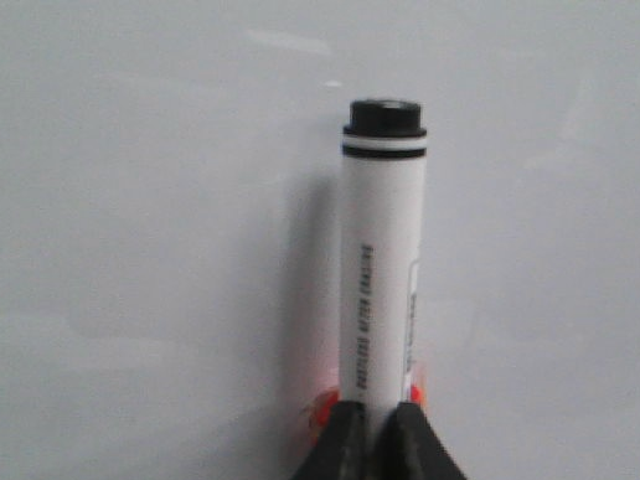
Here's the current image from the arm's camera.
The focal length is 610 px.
Give the true size of the marker at (383, 145) along its longest axis. Give it in mm. Just the number. -> 60
How far should the jaws open to grab the marker at (383, 145), in mm? Just the number. -> 13
